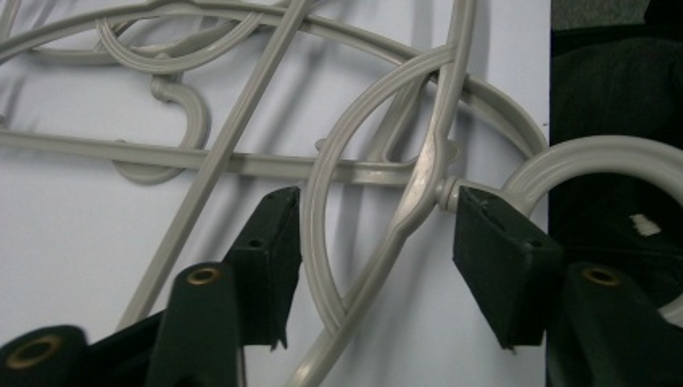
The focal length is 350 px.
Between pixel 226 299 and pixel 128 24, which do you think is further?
pixel 128 24

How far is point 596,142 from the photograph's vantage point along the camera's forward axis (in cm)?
12.3

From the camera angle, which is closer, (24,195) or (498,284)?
(498,284)

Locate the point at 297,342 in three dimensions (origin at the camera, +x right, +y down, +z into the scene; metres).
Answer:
(-0.020, 0.065, 0.152)

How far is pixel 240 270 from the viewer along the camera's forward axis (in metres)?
0.072

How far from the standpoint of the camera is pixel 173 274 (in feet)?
0.589

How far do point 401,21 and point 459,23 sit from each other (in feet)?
0.144

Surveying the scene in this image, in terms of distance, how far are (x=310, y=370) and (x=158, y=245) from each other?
10.7 cm

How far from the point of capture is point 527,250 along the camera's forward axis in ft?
0.227

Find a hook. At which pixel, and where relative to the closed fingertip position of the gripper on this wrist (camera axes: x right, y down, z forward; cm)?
(612, 162), offset (8.5, -1.9, 0.8)

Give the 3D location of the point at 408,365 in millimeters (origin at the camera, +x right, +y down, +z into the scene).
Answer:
(26, 68, 139)

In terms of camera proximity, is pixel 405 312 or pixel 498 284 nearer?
pixel 498 284

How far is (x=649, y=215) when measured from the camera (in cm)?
20.8

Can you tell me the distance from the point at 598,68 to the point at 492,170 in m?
0.180

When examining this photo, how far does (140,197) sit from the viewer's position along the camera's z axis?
19.9cm

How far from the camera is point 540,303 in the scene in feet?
0.234

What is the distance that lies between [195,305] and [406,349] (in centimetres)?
10.5

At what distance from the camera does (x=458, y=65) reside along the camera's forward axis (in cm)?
14.9
